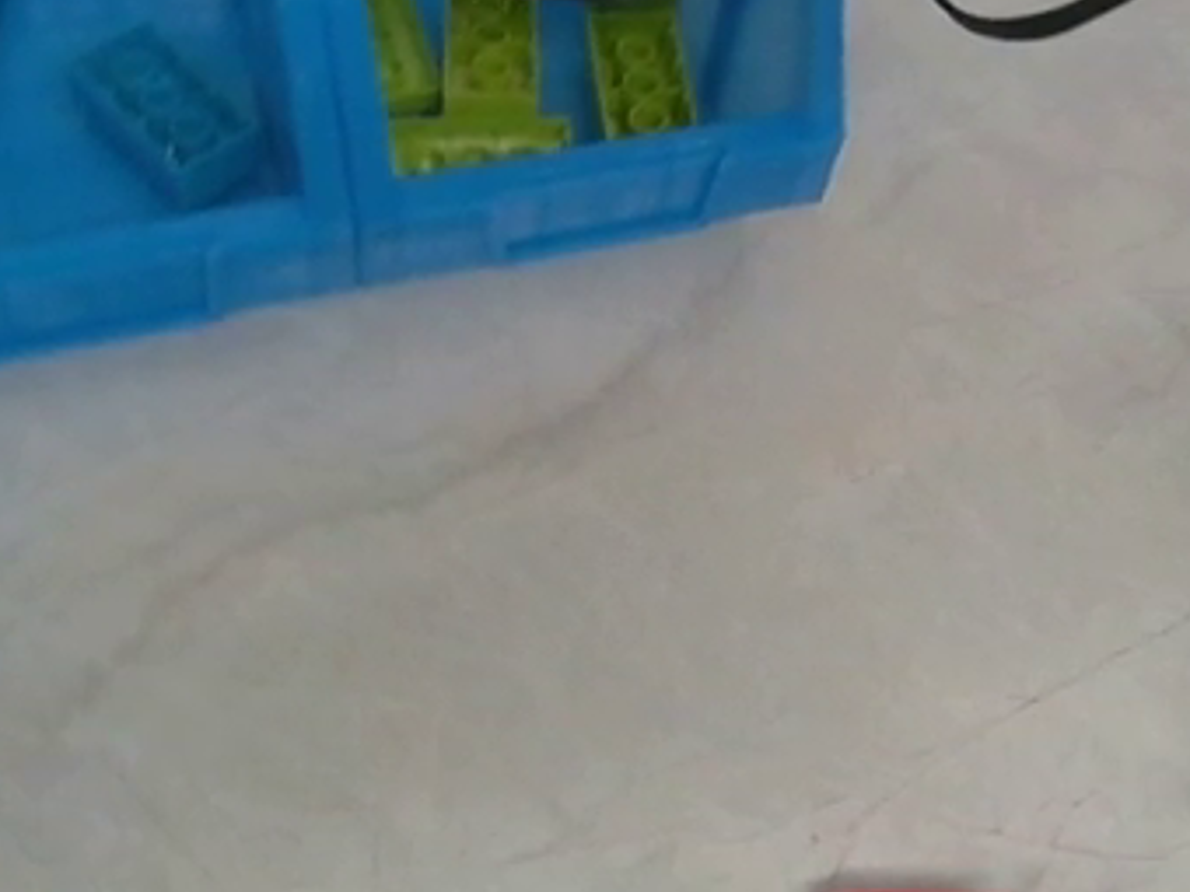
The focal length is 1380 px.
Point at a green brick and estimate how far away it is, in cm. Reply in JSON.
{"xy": [645, 89], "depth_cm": 47.2}
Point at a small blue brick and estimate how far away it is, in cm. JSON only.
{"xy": [194, 141], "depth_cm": 43.8}
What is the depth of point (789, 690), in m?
0.376
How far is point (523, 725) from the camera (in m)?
0.362
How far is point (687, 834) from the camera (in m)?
0.351
